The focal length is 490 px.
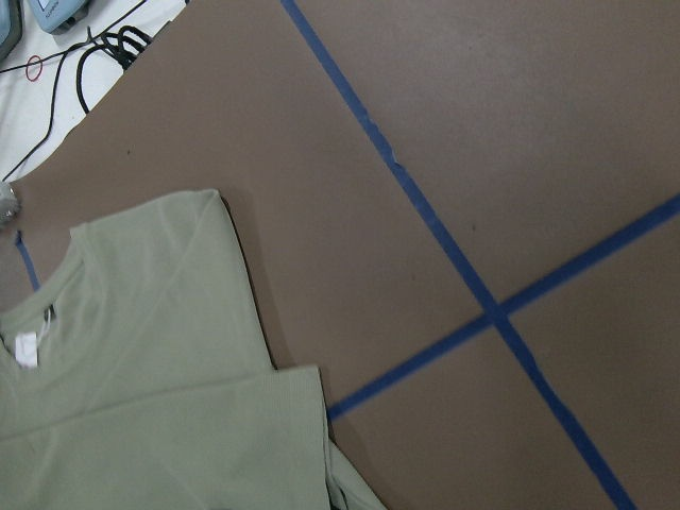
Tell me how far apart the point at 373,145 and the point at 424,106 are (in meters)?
0.05

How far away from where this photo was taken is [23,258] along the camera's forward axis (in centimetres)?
55.2

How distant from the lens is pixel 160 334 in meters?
0.45

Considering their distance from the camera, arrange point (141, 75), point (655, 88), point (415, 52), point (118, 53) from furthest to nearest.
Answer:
point (118, 53) → point (141, 75) → point (415, 52) → point (655, 88)

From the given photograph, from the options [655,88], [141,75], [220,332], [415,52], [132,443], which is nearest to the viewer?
[655,88]

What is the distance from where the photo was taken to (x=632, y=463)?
0.28 meters

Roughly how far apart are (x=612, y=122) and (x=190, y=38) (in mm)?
375

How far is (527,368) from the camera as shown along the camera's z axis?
1.029ft

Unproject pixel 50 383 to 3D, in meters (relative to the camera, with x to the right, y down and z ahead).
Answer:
(-0.304, 0.135, 0.512)

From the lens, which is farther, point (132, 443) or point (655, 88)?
point (132, 443)

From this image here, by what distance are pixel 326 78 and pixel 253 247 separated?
5.98 inches

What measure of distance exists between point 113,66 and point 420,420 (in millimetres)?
611

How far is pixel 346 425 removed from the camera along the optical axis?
0.36m

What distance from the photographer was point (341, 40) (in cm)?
39.7

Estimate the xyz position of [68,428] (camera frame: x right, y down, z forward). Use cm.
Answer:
(-27.3, 17.6, 49.1)

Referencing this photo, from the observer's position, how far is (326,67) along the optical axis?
40.1 cm

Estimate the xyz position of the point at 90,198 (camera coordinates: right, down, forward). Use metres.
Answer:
(-0.262, -0.058, 0.513)

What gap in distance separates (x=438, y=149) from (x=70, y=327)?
410mm

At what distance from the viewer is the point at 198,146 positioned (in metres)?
0.46

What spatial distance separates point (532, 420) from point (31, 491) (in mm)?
505

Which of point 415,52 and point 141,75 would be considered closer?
point 415,52

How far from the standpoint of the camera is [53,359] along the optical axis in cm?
51.4

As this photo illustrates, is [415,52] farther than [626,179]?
Yes
